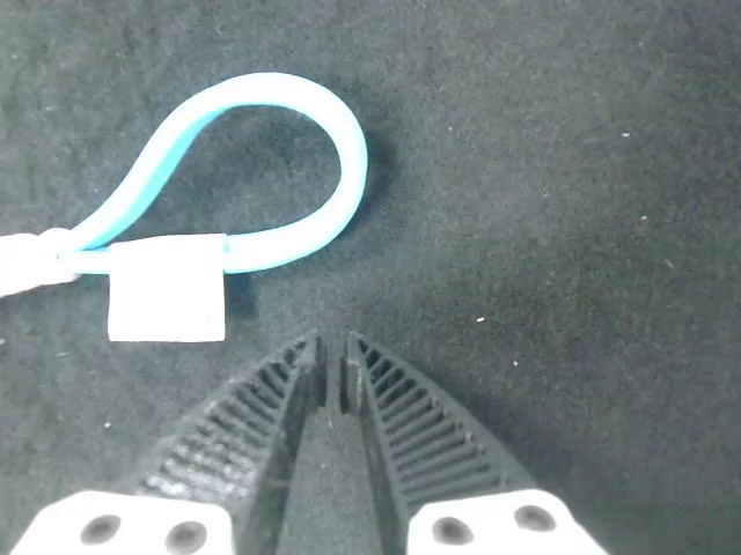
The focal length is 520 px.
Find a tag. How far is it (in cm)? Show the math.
Location: (168, 288)
Edge pixels: (110, 287), (224, 287)
Apparent size = 224 - 110 = 114 px
Physical size: about 2.9 cm
Distance = focal length * physical size / apparent size = 520 * 2.9 / 114 = 13.2 cm
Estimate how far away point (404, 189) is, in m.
0.139
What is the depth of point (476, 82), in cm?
13.9
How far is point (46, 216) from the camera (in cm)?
14.7
